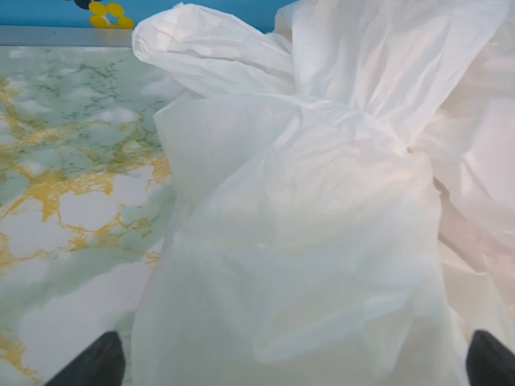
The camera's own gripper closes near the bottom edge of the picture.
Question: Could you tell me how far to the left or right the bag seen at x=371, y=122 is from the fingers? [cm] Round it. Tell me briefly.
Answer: 3 cm right or so.

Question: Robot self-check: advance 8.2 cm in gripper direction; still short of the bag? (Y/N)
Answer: N.

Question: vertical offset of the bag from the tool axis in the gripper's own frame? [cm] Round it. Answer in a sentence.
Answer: Jog 4 cm up.

